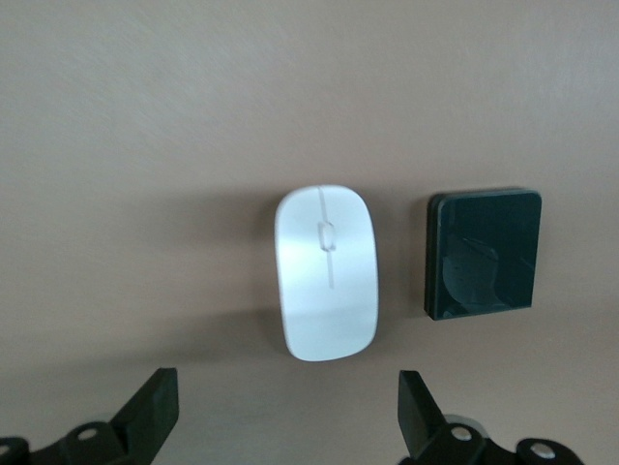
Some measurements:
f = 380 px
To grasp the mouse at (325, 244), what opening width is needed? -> 6.0 centimeters
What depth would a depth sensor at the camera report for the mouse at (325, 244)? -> 22.1 centimeters
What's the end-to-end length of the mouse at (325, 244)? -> 11.3 centimeters
